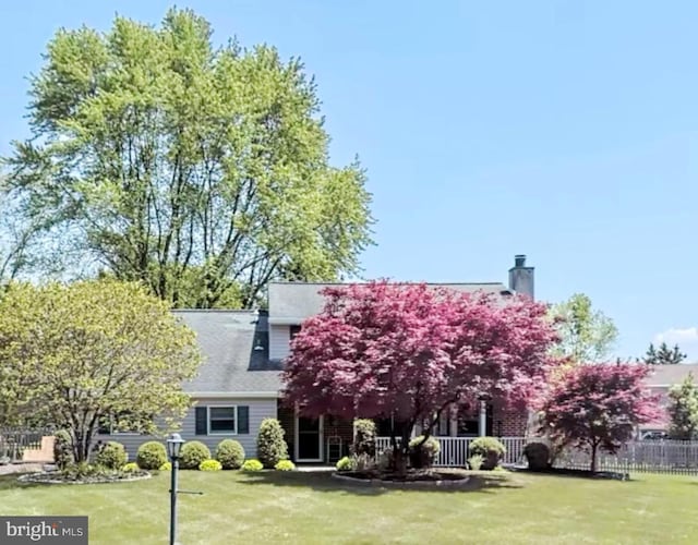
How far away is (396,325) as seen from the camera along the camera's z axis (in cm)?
1753

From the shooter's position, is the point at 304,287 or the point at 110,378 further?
the point at 304,287

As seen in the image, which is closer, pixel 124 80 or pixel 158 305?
pixel 158 305

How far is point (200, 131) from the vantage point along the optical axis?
3262cm

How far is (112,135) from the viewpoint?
3200 cm

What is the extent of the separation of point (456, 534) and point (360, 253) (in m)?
26.4

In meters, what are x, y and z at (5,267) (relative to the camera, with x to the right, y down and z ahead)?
(-14.96, -0.21, 33.25)

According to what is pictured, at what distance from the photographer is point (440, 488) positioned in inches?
671

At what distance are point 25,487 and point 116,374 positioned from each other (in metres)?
3.13

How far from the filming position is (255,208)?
34188 mm

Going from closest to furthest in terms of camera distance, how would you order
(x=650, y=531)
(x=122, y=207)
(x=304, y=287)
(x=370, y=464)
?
(x=650, y=531) < (x=370, y=464) < (x=304, y=287) < (x=122, y=207)

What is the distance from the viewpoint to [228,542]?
10883mm

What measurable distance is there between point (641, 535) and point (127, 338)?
11.5m

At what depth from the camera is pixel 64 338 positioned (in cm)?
1712

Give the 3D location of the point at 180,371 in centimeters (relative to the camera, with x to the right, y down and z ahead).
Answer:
(-417, 244, 1886)

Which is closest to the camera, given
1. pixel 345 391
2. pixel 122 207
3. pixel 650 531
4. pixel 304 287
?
pixel 650 531

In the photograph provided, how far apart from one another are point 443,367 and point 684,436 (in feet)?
53.6

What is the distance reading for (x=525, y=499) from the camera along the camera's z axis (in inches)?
610

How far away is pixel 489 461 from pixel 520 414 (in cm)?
162

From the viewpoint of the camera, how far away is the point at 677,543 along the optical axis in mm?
11430

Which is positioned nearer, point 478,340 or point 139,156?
point 478,340

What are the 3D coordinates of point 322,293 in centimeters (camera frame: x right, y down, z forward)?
(-69, 55, 1964)

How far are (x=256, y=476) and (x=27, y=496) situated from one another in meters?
5.85
